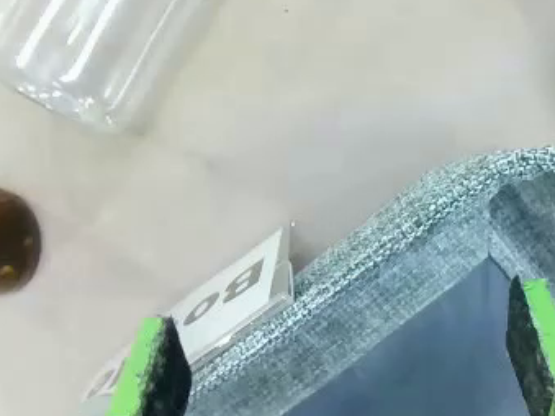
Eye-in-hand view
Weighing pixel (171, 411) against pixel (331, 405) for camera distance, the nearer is pixel (171, 411).
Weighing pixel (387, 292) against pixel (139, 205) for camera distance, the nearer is pixel (387, 292).
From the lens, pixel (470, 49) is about 237 millimetres away.
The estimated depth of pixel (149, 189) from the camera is 267 millimetres.
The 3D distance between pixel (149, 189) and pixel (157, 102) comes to 40 millimetres.
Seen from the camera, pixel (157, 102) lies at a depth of 267 millimetres.
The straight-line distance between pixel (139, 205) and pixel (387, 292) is 118 millimetres.
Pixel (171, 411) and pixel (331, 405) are 133 millimetres apart.
